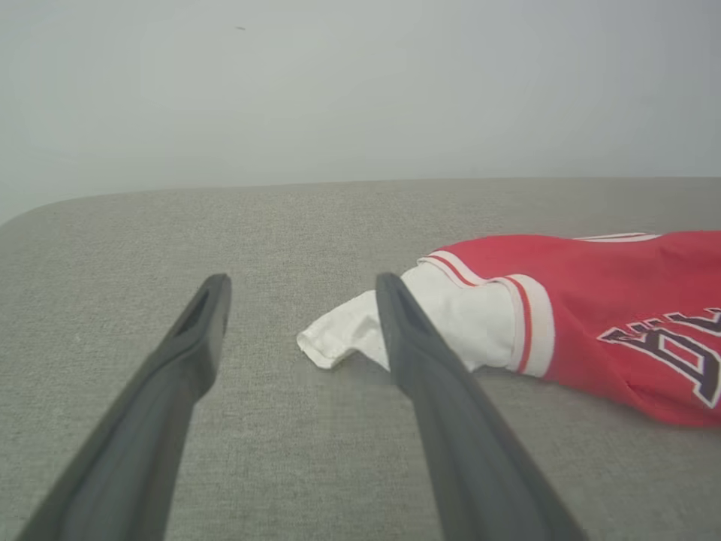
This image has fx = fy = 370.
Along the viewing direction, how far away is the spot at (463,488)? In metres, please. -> Maybe 0.061 metres.
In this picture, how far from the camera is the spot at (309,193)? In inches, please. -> 17.0 inches or so.
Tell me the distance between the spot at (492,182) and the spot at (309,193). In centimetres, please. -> My estimate is 21.9 centimetres.
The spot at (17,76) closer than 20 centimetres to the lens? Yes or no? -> no
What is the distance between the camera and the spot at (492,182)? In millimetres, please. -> 455 millimetres or so.
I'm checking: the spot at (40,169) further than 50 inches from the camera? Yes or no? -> no
